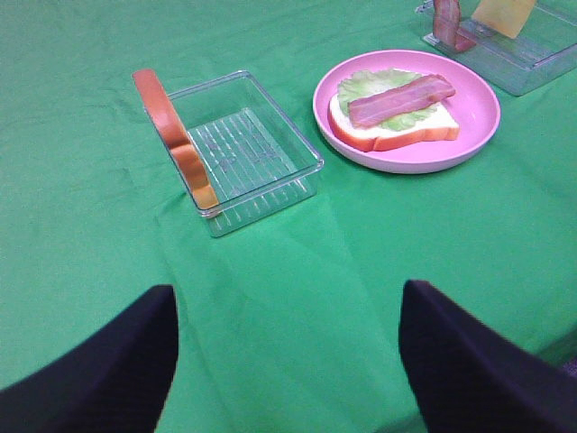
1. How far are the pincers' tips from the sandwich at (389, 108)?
41.9 cm
